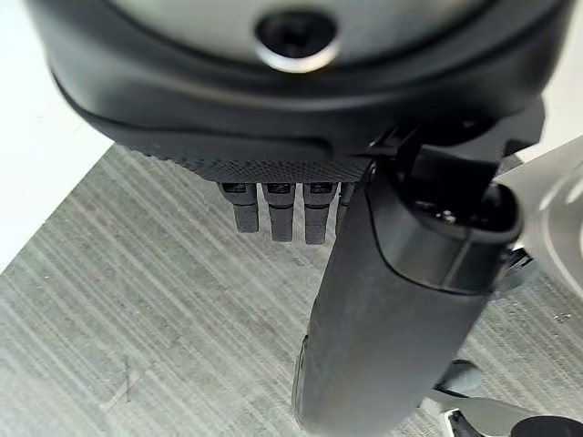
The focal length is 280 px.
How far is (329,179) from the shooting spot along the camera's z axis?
88 millimetres

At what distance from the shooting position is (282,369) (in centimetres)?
54.6

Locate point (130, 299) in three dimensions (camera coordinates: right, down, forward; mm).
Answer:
(-349, 141, 554)

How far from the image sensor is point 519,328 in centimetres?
57.6

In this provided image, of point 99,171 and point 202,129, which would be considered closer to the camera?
point 202,129

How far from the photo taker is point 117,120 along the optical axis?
6.6 cm

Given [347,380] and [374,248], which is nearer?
[374,248]

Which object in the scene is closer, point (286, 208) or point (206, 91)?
point (206, 91)

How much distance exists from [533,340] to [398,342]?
2.329 feet

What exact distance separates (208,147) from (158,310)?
1.895 feet

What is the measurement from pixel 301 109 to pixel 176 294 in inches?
22.78

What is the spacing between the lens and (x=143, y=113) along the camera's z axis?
0.206 feet

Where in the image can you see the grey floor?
(137, 318)

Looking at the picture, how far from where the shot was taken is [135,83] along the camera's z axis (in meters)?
0.056

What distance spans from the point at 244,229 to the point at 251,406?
1.681ft

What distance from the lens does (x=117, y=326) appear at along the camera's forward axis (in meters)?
0.552

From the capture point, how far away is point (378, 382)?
77 millimetres

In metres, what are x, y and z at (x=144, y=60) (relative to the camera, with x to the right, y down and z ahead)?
(-0.031, -0.032, 0.053)
